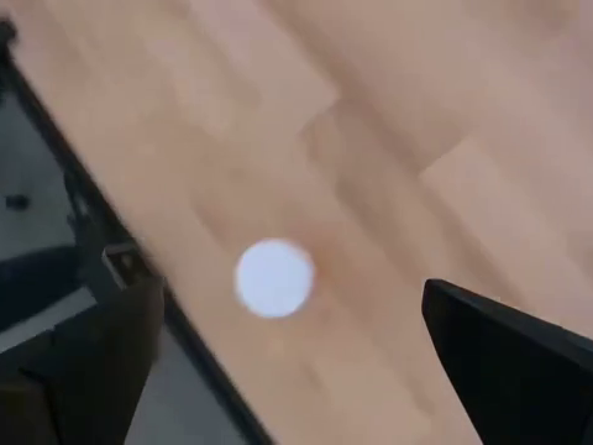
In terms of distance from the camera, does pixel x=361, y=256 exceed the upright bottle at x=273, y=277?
Yep
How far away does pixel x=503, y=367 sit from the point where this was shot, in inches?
About 3.2 in
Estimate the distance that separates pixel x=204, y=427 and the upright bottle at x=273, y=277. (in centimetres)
About 15.5 cm
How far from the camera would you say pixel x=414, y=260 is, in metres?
About 0.285 m
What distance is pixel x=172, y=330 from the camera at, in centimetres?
About 30.8 cm
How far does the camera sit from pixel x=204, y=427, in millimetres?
About 301 mm
